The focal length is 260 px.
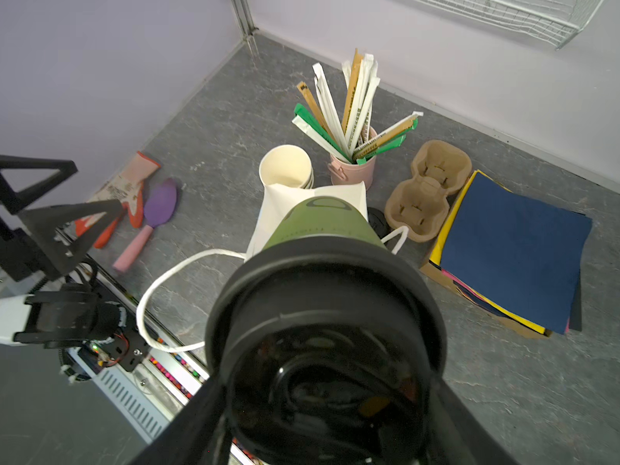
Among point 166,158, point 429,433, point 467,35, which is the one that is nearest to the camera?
point 429,433

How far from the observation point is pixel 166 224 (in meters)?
0.596

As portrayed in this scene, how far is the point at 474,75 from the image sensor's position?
535mm

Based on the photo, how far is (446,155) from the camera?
1.726 feet

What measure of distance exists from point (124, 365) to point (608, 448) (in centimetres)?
80.5

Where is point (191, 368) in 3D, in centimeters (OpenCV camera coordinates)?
(-21.4, 23.2, 49.6)

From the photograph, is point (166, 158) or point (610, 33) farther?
point (166, 158)

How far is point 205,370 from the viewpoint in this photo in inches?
19.35

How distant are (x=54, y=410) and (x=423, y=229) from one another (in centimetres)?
73.5

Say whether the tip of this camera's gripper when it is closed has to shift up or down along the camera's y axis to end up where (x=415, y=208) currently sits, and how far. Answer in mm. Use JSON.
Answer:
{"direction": "up", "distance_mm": 93}

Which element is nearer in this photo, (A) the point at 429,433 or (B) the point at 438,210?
(A) the point at 429,433

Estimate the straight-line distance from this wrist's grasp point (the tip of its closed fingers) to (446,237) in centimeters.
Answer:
43.9

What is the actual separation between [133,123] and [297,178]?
0.547 meters

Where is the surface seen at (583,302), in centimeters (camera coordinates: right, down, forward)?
(49.3, 11.7, 44.9)

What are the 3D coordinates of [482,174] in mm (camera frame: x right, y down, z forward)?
(326, -103, 475)

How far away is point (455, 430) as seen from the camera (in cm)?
6.3

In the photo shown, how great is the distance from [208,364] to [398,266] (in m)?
0.071

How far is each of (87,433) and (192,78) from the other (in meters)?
0.801

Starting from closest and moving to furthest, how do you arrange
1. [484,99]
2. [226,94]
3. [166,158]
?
[484,99] < [166,158] < [226,94]

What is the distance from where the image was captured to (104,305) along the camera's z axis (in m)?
0.470

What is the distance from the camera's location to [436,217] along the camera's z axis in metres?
0.473

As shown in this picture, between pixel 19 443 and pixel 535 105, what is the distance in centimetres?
113.0

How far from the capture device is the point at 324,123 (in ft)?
1.502

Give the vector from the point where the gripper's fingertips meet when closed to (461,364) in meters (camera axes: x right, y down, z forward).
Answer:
(0.257, 0.164, 0.346)

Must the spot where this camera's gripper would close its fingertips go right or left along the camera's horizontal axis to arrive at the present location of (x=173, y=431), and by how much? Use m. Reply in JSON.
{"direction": "left", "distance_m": 0.035}

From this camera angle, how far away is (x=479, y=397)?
1.391ft

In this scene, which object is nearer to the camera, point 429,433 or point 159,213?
point 429,433
